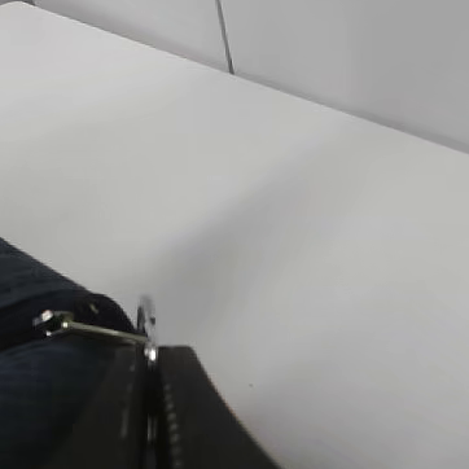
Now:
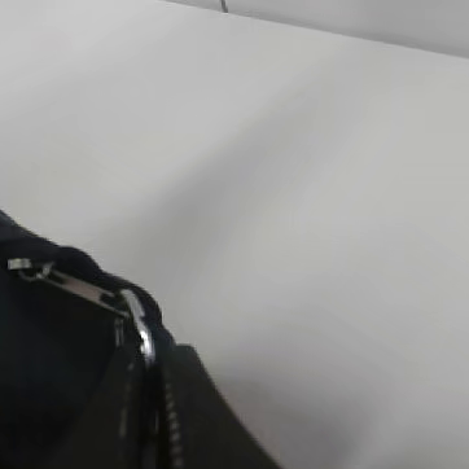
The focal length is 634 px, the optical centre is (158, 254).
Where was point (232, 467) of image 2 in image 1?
on the gripper
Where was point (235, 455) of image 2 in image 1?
on the gripper
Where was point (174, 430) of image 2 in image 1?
on the gripper
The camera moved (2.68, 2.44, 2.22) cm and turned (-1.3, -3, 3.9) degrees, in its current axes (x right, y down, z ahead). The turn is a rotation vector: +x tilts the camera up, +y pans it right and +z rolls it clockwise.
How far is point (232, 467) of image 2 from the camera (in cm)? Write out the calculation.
In image 1: it moves with the camera, so can't triangulate
Estimated depth ≈ 7.8 cm
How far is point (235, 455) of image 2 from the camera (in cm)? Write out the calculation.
In image 1: it moves with the camera, so can't triangulate
Estimated depth ≈ 8.1 cm
